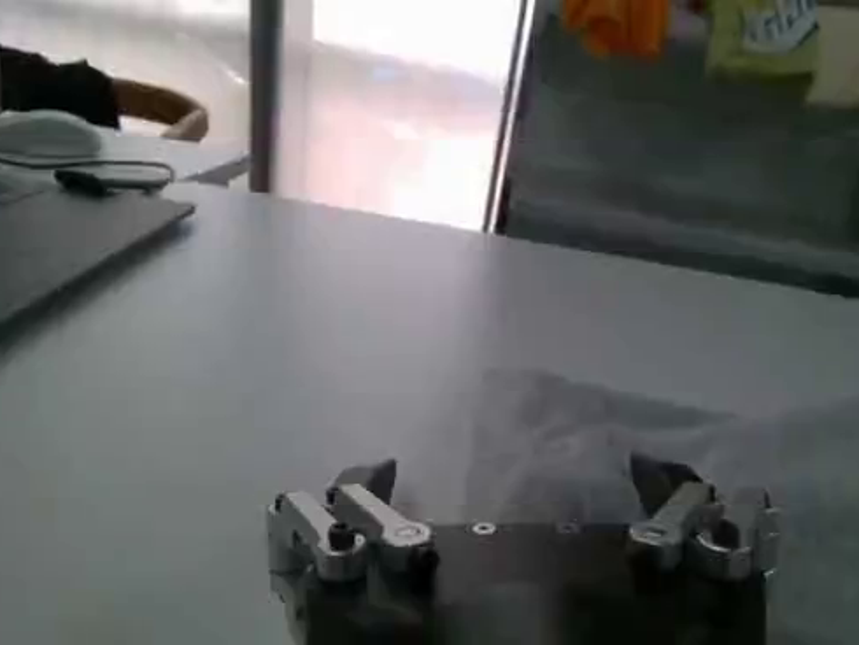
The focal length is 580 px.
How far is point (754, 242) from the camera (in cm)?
113.6
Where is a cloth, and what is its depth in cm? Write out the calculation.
Pixel: (624, 30)
Opposite edges: (568, 28), (667, 28)
Span in the image = 667 - 568 = 99 px
True span ≈ 16.8 cm
Depth = focal length · true span / span in the image = 580 · 16.8 / 99 = 98.4 cm
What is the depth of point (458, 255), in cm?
51.6
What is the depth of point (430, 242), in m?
0.54
